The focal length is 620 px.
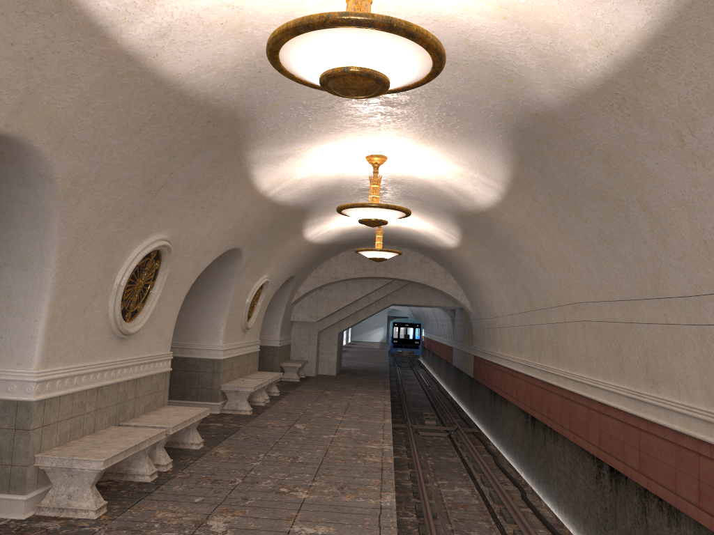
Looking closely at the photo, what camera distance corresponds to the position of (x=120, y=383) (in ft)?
22.9

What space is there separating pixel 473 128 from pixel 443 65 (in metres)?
3.04

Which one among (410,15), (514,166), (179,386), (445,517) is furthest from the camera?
(179,386)

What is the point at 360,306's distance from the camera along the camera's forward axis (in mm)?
19368

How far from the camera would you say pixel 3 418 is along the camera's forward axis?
5.25m

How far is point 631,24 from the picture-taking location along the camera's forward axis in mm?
3561

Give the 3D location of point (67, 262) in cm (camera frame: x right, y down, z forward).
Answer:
(-251, -5, 538)

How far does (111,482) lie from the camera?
638 cm

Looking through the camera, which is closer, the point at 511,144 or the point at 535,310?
the point at 511,144

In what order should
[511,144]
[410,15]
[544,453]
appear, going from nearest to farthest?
[410,15] < [511,144] < [544,453]

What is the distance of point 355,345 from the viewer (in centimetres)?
4576

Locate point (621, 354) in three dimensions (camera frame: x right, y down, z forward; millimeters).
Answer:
(2903, 960, 6784)

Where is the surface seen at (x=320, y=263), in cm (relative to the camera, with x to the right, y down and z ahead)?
(-104, -11, 1758)

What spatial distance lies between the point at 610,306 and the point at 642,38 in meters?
3.88

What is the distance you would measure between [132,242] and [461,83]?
11.9 feet

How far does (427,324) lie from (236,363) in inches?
1057

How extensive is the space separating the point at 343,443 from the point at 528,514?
10.2 ft

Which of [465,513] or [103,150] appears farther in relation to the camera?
[465,513]

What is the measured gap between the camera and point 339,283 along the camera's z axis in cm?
1872

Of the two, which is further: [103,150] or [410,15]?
[103,150]

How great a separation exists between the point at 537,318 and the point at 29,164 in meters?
8.06

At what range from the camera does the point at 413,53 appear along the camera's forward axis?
10.7ft

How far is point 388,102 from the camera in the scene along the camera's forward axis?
6237 mm
